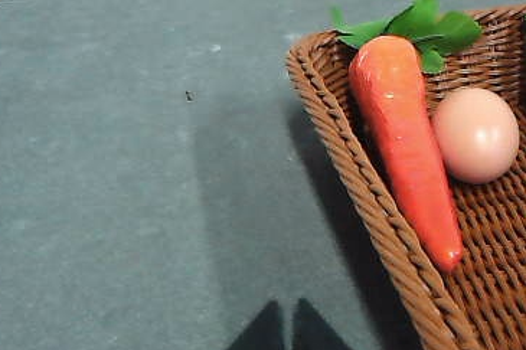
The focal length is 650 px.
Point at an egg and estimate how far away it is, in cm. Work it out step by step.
Position in the image: (474, 123)
Opposite edges: (463, 88), (492, 178)
Size in the image = √((492 − 463)² + (178 − 88)²) = 95 px
True size ≈ 5.1 cm
Depth = focal length × true size / size in the image = 650 × 5.1 / 95 = 34.9 cm
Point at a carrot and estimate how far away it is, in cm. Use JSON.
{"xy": [385, 74], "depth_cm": 34.1}
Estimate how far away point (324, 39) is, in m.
0.386
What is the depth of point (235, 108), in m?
0.460
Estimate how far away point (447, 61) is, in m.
0.407
